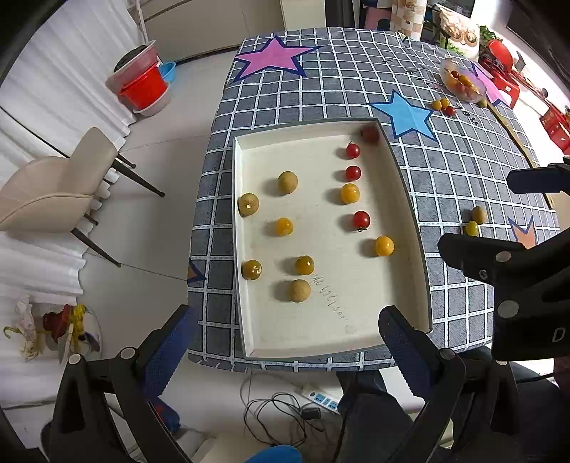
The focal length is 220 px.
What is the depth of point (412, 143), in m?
0.28
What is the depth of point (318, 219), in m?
0.27
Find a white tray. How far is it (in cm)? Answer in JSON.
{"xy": [353, 283], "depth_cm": 24.5}
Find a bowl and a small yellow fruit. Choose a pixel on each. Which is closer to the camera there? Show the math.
Bowl: at (167, 73), depth ≈ 114.1 cm
Small yellow fruit: at (299, 288), depth ≈ 23.2 cm
Depths: 23.2 < 114.1
Closer to the camera: small yellow fruit
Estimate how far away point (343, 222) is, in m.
0.26
